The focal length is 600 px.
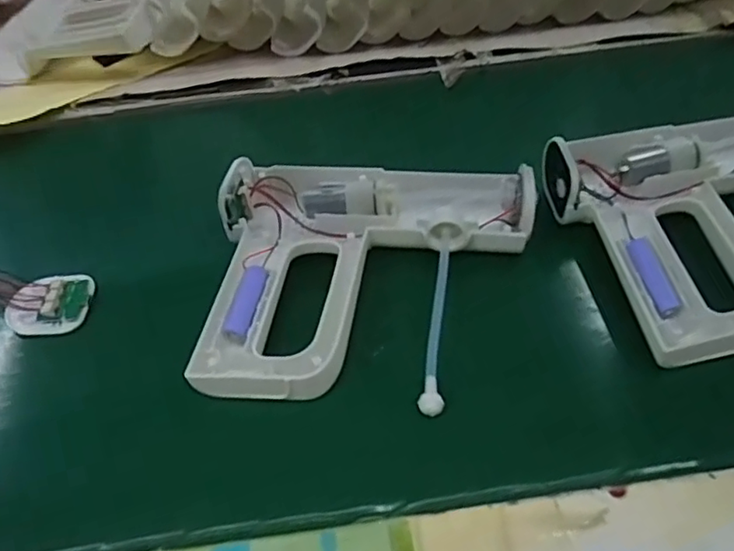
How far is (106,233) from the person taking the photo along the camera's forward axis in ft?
2.107

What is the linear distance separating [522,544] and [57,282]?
34.4 centimetres

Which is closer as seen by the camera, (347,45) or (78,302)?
(78,302)

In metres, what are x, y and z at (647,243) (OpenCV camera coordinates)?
(0.183, -0.021, 0.392)

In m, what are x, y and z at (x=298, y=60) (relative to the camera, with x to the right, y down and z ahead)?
(-0.070, -0.218, 0.608)

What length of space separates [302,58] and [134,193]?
0.227m

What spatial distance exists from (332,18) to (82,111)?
26.0cm

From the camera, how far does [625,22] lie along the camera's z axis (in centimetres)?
59.9

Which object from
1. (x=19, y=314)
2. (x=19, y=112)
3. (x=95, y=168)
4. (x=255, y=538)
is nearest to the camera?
(x=255, y=538)

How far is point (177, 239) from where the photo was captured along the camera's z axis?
2.149 ft

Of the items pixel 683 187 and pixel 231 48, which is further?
pixel 231 48

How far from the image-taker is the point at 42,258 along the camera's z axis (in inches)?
24.89

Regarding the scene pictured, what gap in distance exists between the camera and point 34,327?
0.407 metres

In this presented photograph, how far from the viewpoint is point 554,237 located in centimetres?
45.6

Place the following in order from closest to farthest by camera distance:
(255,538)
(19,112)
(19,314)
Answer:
(255,538) → (19,314) → (19,112)

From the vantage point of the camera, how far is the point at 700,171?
17.02 inches

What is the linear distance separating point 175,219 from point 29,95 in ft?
0.588

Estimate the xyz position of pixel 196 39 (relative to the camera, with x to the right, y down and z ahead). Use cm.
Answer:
(-17.5, -24.2, 61.6)

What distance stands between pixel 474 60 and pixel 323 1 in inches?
6.64

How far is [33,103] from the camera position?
569 millimetres

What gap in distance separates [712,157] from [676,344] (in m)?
0.168

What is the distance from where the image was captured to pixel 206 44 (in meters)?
0.629
